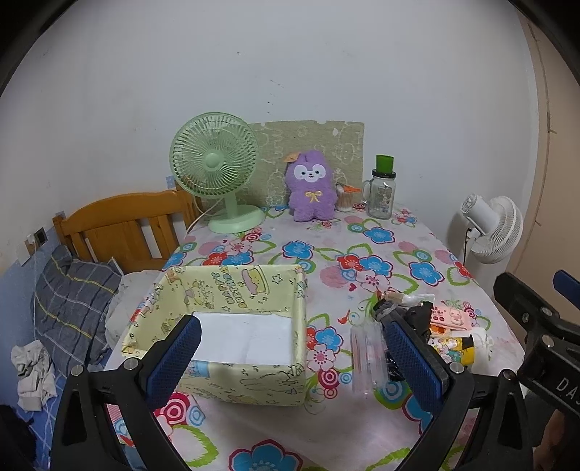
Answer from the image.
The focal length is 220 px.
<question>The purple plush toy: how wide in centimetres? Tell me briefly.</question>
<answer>From the image, the width of the purple plush toy is estimated at 13.0 cm.</answer>
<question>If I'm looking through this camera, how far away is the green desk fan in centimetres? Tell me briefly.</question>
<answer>Looking through the camera, the green desk fan is about 44.1 cm away.</answer>
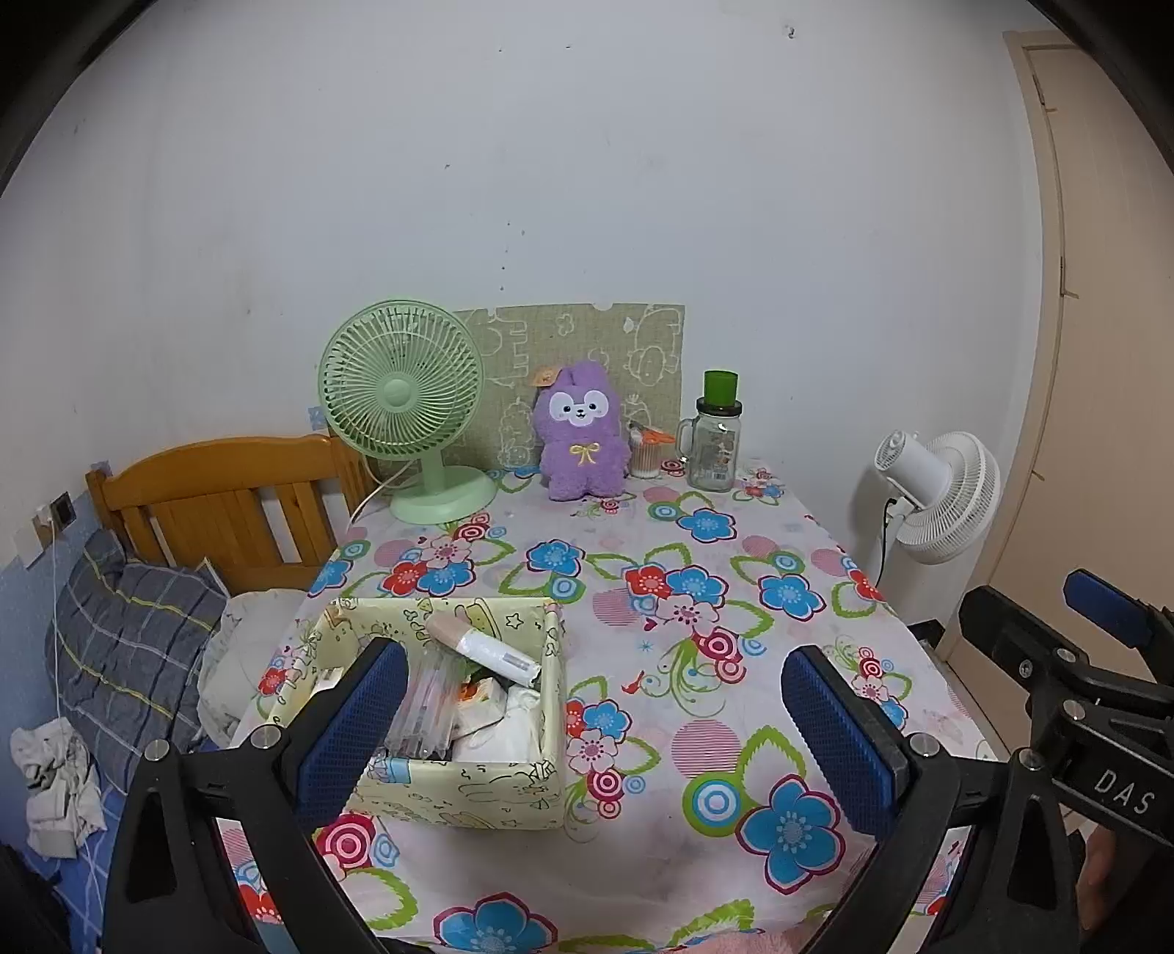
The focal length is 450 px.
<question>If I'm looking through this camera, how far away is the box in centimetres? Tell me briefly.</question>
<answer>Looking through the camera, the box is about 22.0 cm away.</answer>
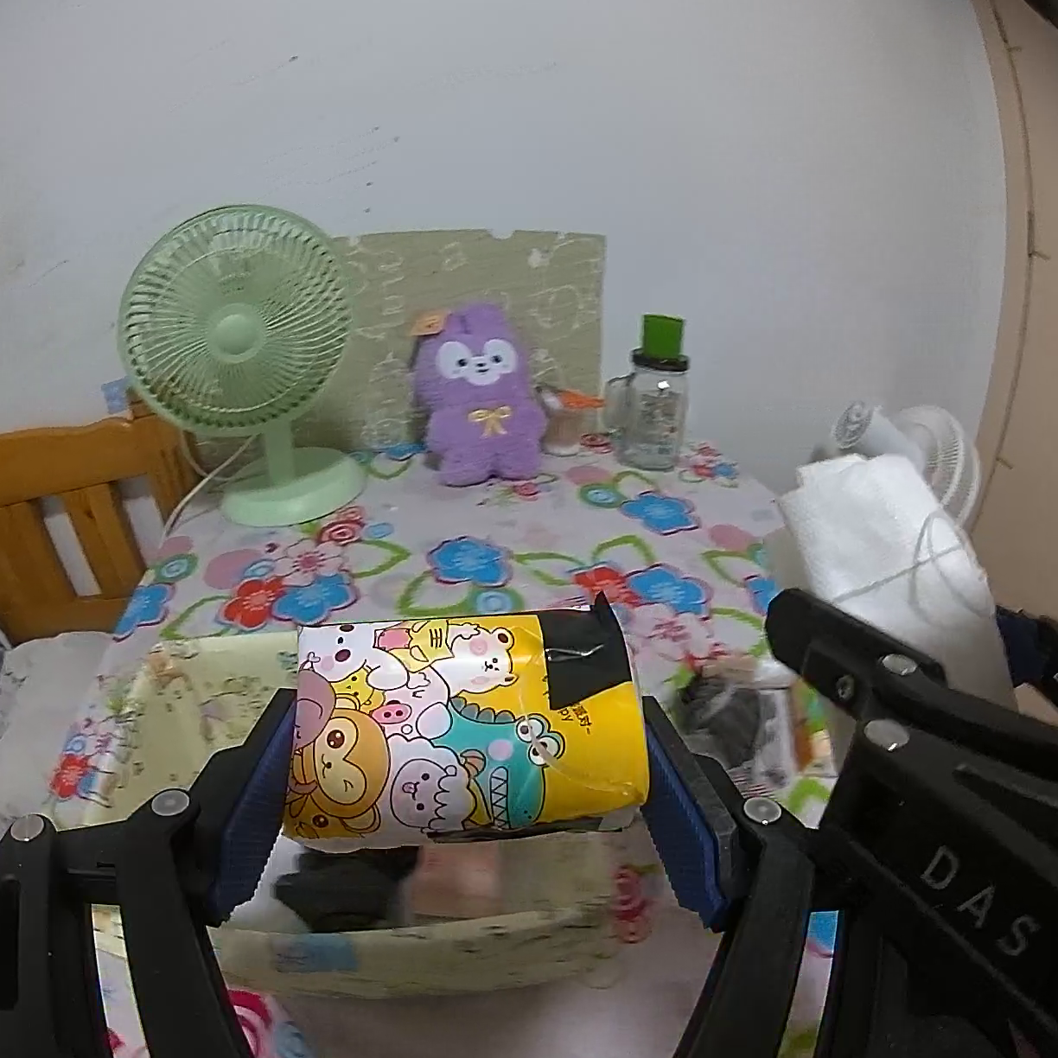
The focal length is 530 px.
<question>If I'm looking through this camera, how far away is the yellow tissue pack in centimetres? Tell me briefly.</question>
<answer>Looking through the camera, the yellow tissue pack is about 9.9 cm away.</answer>
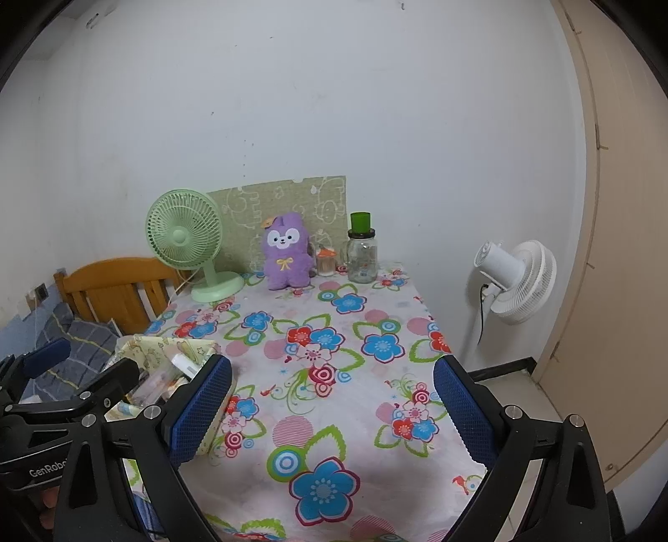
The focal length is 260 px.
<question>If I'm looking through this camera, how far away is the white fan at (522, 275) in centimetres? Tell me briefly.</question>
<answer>Looking through the camera, the white fan at (522, 275) is about 62.9 cm away.</answer>
